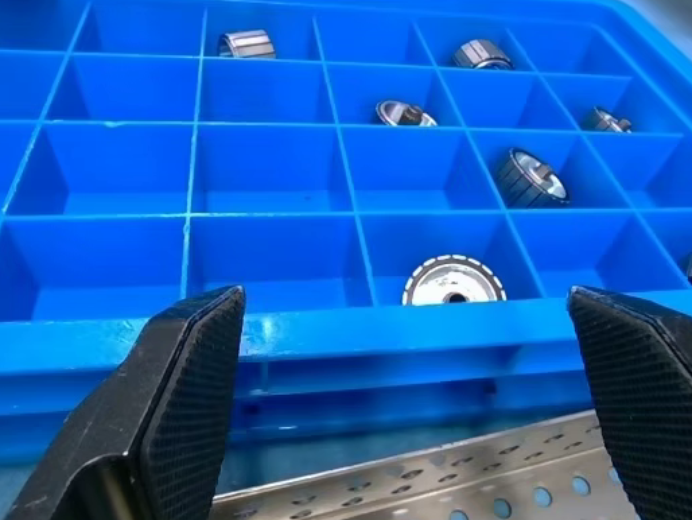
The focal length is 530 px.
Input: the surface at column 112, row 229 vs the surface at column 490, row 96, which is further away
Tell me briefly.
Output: The surface at column 490, row 96, it's more distant.
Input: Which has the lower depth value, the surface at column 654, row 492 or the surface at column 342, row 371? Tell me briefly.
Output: It looks like the surface at column 654, row 492 is nearer.
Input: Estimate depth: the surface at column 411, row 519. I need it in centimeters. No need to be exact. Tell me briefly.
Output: The camera is 15 cm from the surface at column 411, row 519.
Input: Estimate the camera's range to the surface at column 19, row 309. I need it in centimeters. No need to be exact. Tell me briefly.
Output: Estimated at 16 cm.
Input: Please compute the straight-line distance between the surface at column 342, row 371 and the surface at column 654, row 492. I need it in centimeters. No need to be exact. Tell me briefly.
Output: I'd say 7 cm.
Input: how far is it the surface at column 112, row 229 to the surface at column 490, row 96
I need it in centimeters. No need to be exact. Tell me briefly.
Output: About 18 cm.
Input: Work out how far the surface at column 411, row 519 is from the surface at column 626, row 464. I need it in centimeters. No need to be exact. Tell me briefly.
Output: Close to 8 cm.
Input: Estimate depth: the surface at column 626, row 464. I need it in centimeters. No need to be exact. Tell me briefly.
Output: It's roughly 8 cm from the lens.
